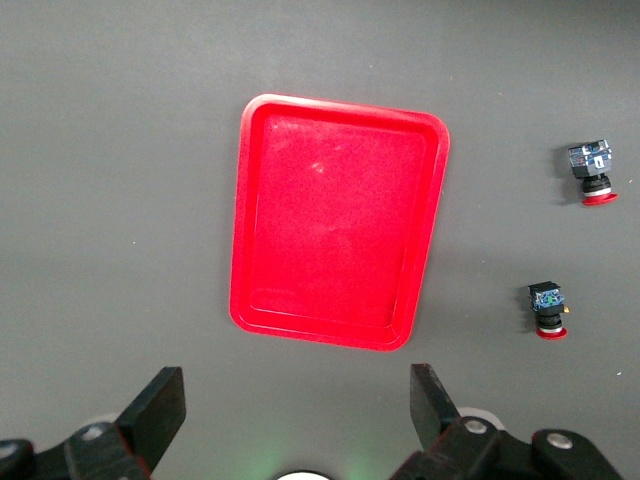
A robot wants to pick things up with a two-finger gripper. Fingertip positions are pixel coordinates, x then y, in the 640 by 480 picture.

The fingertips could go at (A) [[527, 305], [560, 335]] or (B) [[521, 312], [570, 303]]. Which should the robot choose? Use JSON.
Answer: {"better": "B", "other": "slips"}

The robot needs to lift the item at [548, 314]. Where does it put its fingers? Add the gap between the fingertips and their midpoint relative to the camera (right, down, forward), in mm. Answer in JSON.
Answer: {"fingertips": [[523, 312], [568, 301]], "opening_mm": 63, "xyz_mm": [321, 90, 554]}

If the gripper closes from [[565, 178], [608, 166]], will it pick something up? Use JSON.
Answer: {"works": true}

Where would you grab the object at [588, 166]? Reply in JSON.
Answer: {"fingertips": [[575, 206], [601, 137]]}

